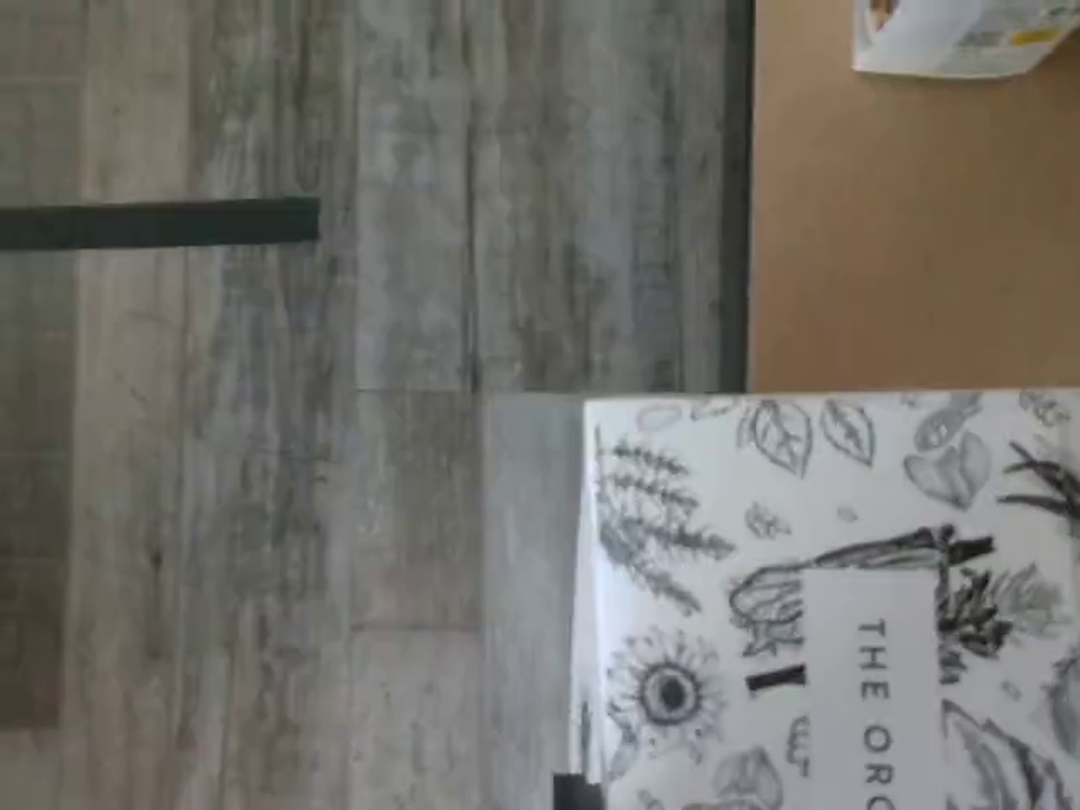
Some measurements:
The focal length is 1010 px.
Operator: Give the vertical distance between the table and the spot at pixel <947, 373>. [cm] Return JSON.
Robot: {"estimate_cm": 0.0}
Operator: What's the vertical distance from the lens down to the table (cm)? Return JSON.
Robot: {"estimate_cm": 34.3}
